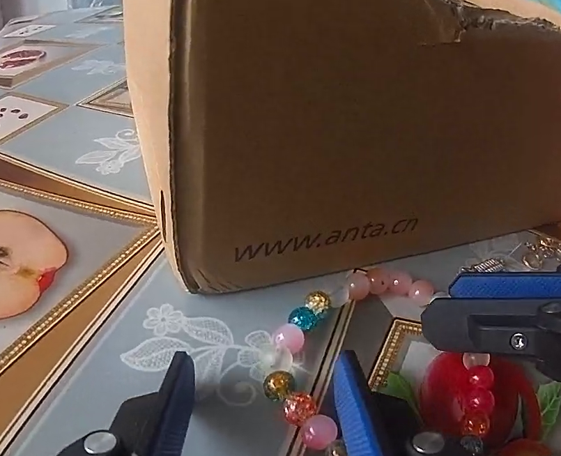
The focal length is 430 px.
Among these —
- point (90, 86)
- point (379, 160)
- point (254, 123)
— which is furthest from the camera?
point (90, 86)

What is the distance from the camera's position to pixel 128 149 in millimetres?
223

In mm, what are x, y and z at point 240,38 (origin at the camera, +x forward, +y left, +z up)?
(93, 9, 45)

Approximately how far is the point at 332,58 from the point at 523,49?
7.5cm

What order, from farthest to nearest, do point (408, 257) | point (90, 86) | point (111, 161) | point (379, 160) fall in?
point (90, 86) → point (111, 161) → point (408, 257) → point (379, 160)

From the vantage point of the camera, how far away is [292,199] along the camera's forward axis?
133 mm

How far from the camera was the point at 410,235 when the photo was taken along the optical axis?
6.69 inches

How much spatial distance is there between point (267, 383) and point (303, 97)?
85 mm

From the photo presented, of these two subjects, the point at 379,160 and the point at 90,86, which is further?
the point at 90,86

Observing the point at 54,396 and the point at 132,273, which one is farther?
the point at 132,273

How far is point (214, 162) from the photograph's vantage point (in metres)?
0.11

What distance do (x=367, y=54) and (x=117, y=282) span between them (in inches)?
4.57

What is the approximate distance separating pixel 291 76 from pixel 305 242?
63 mm

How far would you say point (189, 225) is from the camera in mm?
127

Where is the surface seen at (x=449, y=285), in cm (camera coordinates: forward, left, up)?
(17.2, -7.2, -2.4)

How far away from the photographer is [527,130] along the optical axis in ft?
0.50

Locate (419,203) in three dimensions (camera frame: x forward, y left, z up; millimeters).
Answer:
(157, -53, 10)

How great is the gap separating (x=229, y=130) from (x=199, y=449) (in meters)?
0.09

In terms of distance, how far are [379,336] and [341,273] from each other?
0.03 m

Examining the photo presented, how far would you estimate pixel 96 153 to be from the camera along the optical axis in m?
0.22

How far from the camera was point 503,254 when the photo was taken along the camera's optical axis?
0.19 meters

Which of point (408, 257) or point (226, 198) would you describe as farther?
point (408, 257)

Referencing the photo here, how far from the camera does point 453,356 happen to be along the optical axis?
0.14 metres
